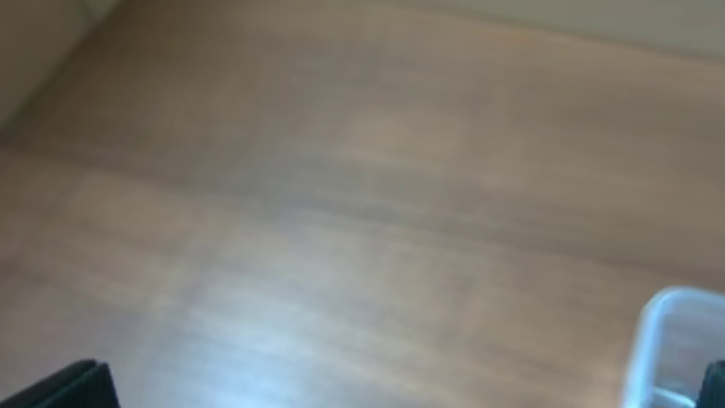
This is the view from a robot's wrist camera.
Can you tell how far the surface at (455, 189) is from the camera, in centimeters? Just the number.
50.2
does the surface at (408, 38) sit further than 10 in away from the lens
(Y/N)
Y
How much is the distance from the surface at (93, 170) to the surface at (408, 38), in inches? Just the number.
12.4
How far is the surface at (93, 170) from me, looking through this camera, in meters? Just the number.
0.561
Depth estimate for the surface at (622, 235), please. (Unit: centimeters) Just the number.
46.1
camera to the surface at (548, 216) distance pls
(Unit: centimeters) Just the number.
47.8
